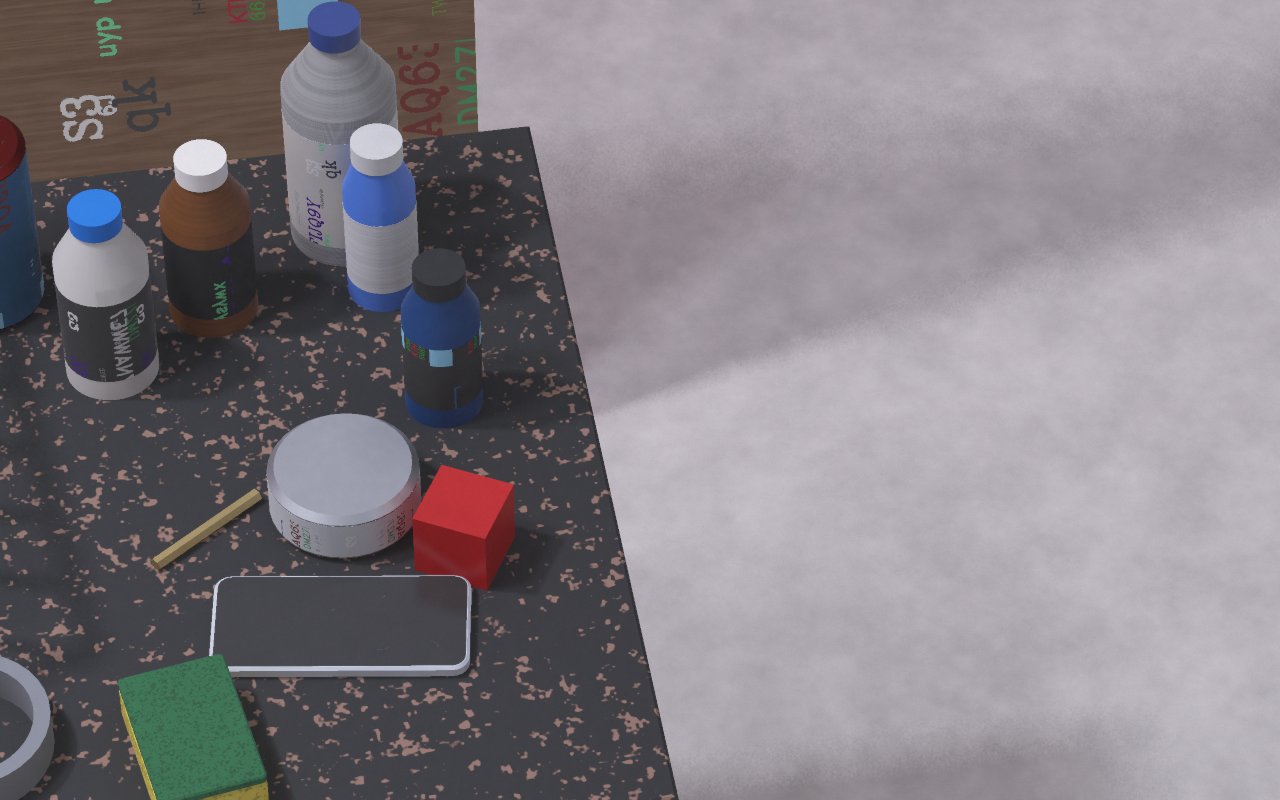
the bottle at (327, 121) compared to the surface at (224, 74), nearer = the bottle at (327, 121)
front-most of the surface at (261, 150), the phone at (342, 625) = the phone at (342, 625)
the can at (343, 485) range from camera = 2.50 m
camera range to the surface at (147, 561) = 2.50 m
